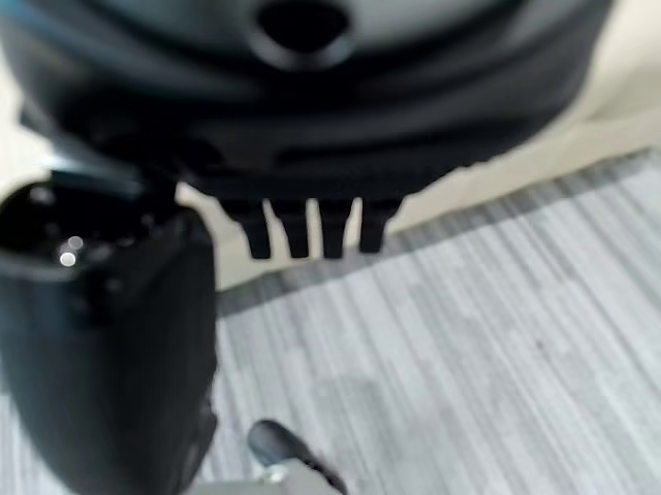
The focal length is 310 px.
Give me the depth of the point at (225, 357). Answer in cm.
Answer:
60.5
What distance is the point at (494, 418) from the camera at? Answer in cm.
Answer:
53.5
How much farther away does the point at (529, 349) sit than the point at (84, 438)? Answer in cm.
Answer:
50.5
